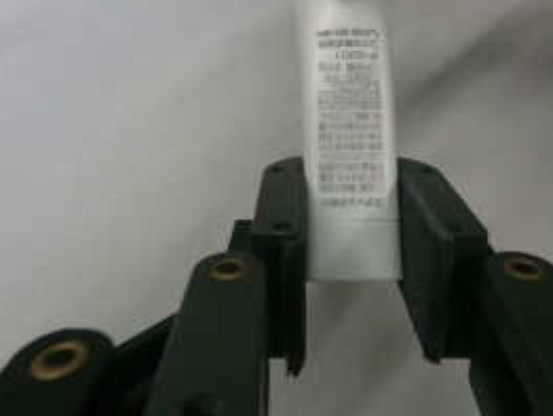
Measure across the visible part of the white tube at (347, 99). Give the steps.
True span ≈ 1.8 cm
Opposite edges: (304, 101), (391, 98)
Apparent span = √((391 − 304)² + (101 − 98)²) = 87 px
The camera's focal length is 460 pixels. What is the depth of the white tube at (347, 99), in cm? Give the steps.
Depth = focal length × true span / apparent span = 460 × 1.8 / 87 = 9.5 cm
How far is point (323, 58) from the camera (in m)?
0.095
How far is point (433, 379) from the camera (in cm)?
11.3
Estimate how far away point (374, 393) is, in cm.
11.1
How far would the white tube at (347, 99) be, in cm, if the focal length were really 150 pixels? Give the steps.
Depth = focal length × true span / apparent span = 150 × 1.8 / 87 = 3.1 cm
